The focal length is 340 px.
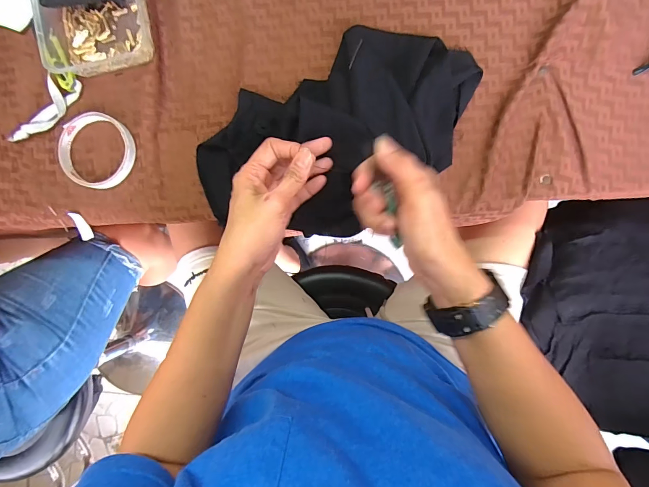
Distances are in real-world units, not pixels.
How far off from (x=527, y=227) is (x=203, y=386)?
0.470m

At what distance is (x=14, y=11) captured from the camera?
389 millimetres

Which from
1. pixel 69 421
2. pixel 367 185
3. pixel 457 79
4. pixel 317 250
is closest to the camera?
pixel 367 185

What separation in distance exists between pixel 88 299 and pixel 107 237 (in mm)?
112

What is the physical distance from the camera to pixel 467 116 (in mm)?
385

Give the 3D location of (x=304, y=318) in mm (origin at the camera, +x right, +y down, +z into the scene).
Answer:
(-30, 115, 511)

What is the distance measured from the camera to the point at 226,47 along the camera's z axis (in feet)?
1.293

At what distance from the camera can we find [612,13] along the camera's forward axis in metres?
0.354

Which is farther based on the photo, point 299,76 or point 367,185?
point 299,76

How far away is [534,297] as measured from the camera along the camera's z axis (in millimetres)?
483

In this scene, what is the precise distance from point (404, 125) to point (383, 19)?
0.137 m

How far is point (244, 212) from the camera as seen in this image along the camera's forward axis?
0.286 m

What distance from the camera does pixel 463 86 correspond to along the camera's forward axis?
0.368 metres

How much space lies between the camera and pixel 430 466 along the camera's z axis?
22.9cm

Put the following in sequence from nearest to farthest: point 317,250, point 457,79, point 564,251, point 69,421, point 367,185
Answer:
point 367,185, point 457,79, point 564,251, point 69,421, point 317,250

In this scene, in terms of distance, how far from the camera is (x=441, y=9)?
1.250 ft

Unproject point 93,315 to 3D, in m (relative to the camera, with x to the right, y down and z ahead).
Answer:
(-0.400, 0.125, 0.582)

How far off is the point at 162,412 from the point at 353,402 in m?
0.171

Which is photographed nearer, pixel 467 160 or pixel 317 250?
pixel 467 160

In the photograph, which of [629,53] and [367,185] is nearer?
[367,185]

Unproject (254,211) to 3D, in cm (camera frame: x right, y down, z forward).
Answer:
(-5.9, -2.7, 28.4)

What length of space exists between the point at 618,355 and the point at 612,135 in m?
0.301

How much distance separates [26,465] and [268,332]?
57.4cm
